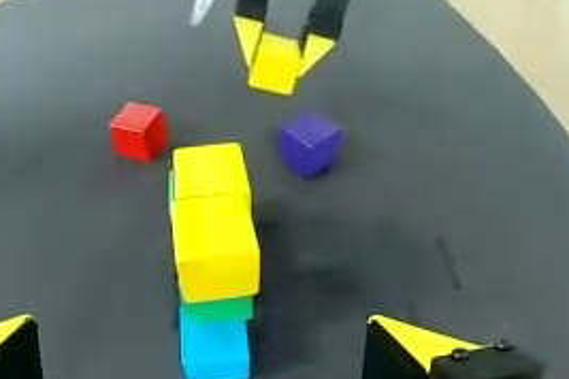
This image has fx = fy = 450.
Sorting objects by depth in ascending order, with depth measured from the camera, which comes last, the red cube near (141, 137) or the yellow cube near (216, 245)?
the red cube
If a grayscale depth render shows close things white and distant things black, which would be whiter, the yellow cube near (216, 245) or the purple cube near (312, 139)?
the yellow cube
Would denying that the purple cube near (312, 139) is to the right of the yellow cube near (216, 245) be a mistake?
yes
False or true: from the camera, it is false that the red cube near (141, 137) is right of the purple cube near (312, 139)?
true
